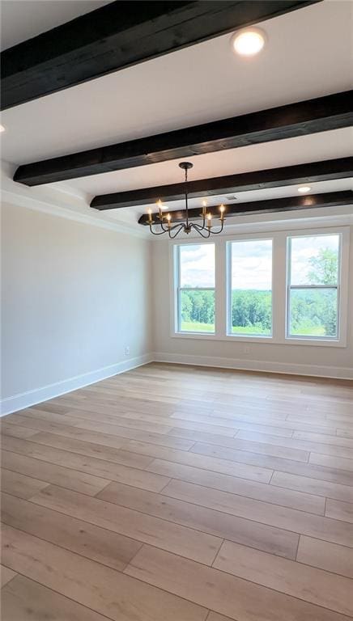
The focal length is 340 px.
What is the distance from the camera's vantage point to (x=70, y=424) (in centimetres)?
346

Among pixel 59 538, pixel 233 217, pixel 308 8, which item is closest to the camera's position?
pixel 308 8

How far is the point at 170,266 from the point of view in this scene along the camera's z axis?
628 centimetres

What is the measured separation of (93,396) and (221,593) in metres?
3.11

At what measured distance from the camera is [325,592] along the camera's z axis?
153 centimetres

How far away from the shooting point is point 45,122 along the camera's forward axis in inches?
100

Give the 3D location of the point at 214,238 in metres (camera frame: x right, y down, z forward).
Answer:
(0.67, -1.25, 5.83)

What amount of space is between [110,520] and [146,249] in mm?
4873

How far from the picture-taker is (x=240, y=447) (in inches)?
115

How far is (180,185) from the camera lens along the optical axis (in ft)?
13.0

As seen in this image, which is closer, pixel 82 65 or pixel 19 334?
pixel 82 65

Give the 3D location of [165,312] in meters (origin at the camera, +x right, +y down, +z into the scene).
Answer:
(-0.21, 0.04, 6.40)

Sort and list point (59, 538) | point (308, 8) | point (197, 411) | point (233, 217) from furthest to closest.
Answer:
point (233, 217)
point (197, 411)
point (59, 538)
point (308, 8)

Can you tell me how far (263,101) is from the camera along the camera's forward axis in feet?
7.41

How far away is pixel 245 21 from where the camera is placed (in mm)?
1410

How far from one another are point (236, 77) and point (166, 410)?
3.16 metres

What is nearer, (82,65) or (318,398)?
(82,65)

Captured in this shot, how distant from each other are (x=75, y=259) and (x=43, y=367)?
4.88 ft

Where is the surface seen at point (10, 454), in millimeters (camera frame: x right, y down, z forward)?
(-1403, 1218, 2854)

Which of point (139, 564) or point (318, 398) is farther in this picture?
point (318, 398)

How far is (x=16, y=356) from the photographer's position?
3812 millimetres

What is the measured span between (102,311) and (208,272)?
2058 millimetres

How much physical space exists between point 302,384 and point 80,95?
4335mm
